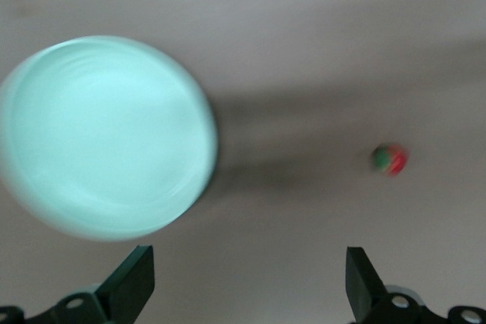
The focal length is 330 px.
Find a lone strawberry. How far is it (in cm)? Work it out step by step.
Pixel: (389, 160)
Opposite edges: (373, 152), (406, 164)
Span in pixels = √((406 − 373)² + (164 − 152)²) = 35 px
Real span ≈ 3.9 cm
Distance from the camera = focal length × real span ÷ span in pixels = 330 × 3.9 ÷ 35 = 36.8 cm
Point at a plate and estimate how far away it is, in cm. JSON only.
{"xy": [101, 140], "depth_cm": 33.3}
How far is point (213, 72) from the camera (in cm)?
32.7
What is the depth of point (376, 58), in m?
0.33
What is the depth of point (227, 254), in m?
0.38
